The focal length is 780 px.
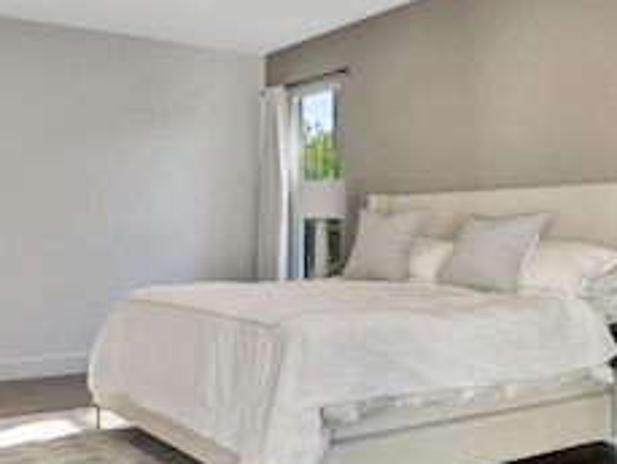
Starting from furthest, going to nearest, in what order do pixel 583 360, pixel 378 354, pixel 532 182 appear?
1. pixel 532 182
2. pixel 583 360
3. pixel 378 354

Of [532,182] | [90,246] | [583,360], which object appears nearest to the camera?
[583,360]

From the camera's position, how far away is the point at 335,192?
5726 millimetres

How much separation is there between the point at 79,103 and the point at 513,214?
11.1ft

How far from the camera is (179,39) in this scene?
6346 mm

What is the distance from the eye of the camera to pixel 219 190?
6.72 meters

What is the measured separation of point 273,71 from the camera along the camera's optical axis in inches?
270

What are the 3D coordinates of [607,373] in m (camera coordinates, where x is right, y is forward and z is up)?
(1.35, 3.59, -0.64)

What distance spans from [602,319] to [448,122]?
1.93m

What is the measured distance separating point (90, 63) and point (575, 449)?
4364 millimetres

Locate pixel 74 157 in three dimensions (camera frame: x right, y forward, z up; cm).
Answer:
(-180, 594, 56)

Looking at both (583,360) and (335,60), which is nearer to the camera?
(583,360)

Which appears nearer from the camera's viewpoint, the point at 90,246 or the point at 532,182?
the point at 532,182

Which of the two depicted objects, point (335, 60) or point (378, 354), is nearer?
point (378, 354)

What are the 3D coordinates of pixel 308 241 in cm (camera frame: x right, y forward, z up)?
(-1, 662, -8)

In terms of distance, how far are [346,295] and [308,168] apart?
2976 millimetres

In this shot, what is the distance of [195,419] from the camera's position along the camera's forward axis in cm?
315

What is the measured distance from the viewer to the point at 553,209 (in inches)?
167

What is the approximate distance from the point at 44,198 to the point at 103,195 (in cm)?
47

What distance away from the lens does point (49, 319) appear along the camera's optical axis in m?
5.81

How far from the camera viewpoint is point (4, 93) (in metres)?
5.62

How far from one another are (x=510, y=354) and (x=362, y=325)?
0.76m

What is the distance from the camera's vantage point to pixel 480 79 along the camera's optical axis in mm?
4921
